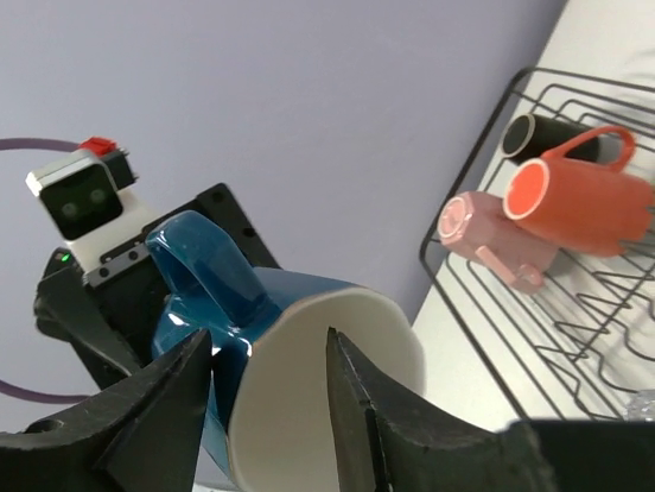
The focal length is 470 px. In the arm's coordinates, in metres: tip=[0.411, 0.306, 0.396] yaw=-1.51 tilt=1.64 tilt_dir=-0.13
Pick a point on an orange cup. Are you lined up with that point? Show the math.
Orange cup: at (585, 207)
Spot straight below the gripper: (268, 340)
Error right in the picture ≈ 0.006 m
Error up in the picture ≈ 0.251 m
Picture right, in the arm's axes = (cos(yaw), sin(yaw)) = (cos(-1.51), sin(-1.51)) = (0.061, -0.998)
Picture up, in the arm's axes = (-sin(yaw), cos(yaw)) = (0.998, 0.061)
Move = error right · picture right + error up · picture up = 0.006 · (0.061, -0.998) + 0.251 · (0.998, 0.061) = (0.251, 0.009) m
Goal = tip + move = (0.411, 0.306) + (0.251, 0.009) = (0.662, 0.315) m
Distance to move = √(0.251² + 0.009²) = 0.251 m
Lined up (within 0.02 m)? 0.251 ≥ 0.02, so no
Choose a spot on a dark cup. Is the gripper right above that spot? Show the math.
Dark cup: at (532, 133)
Spot straight below the gripper: (268, 340)
Error right in the picture ≈ 0.025 m
Error up in the picture ≈ 0.360 m
Picture right, in the arm's axes = (cos(yaw), sin(yaw)) = (cos(-1.51), sin(-1.51)) = (0.061, -0.998)
Picture up, in the arm's axes = (-sin(yaw), cos(yaw)) = (0.998, 0.061)
Move = error right · picture right + error up · picture up = 0.025 · (0.061, -0.998) + 0.360 · (0.998, 0.061) = (0.361, -0.003) m
Goal = tip + move = (0.411, 0.306) + (0.361, -0.003) = (0.772, 0.303) m
Distance to move = √(0.361² + (-0.003)²) = 0.361 m
Lined up (within 0.02 m)? 0.361 ≥ 0.02, so no
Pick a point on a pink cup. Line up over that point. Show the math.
Pink cup: at (477, 231)
Spot straight below the gripper: (268, 340)
Error right in the picture ≈ -0.074 m (measured parallel to the ground, though from here the point appears right of the landing spot)
Error up in the picture ≈ 0.313 m
Picture right, in the arm's axes = (cos(yaw), sin(yaw)) = (cos(-1.51), sin(-1.51)) = (0.061, -0.998)
Picture up, in the arm's axes = (-sin(yaw), cos(yaw)) = (0.998, 0.061)
Move = error right · picture right + error up · picture up = -0.074 · (0.061, -0.998) + 0.313 · (0.998, 0.061) = (0.308, 0.093) m
Goal = tip + move = (0.411, 0.306) + (0.308, 0.093) = (0.719, 0.399) m
Distance to move = √(0.308² + 0.093²) = 0.322 m
Lined up already (within 0.02 m)? 0.322 ≥ 0.02, so no
